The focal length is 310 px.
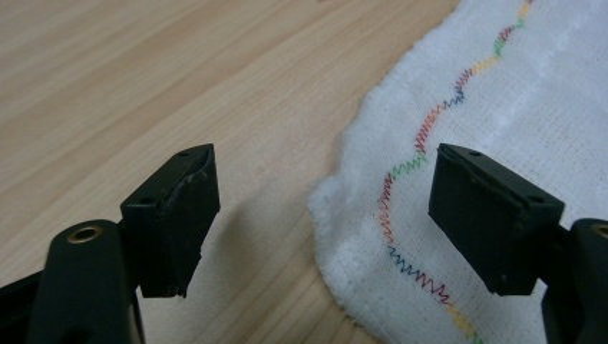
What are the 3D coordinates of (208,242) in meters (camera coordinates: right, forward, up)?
(-0.032, 0.106, -0.024)

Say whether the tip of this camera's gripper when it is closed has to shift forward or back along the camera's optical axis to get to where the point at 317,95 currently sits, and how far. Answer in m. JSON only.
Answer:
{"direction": "forward", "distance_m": 0.021}

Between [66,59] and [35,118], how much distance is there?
0.033 metres

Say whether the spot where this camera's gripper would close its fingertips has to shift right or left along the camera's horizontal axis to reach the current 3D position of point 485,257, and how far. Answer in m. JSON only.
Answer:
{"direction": "right", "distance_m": 0.035}

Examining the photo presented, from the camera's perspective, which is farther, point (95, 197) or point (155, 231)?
point (95, 197)

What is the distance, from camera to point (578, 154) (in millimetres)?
121

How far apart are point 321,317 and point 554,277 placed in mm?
61

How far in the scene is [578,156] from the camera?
120mm

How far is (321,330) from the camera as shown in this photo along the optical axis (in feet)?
0.310

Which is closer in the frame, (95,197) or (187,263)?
(187,263)

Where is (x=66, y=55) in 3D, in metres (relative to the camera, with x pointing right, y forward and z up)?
(-0.111, 0.144, 0.055)

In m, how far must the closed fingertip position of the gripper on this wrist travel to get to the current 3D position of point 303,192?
0.011

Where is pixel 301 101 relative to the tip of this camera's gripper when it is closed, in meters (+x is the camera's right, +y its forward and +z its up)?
(-0.011, 0.020, 0.037)

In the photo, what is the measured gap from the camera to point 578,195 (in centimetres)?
11.3

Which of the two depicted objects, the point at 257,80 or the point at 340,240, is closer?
the point at 340,240

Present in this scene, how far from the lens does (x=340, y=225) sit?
4.27 inches

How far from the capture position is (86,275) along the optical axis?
0.054m

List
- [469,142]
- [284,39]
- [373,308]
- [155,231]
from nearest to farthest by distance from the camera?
1. [155,231]
2. [373,308]
3. [469,142]
4. [284,39]

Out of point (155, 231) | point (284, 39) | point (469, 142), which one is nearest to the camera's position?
point (155, 231)

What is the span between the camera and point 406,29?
0.497 feet

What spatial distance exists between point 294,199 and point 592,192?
110mm

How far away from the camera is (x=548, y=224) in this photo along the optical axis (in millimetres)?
65

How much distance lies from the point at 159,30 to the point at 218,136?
7.1cm

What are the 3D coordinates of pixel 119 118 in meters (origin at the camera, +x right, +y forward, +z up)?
(-0.076, 0.129, 0.022)

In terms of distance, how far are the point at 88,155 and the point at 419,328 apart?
0.134 metres

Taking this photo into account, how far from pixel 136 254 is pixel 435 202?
0.285 feet

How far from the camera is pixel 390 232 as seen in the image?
10.7 centimetres
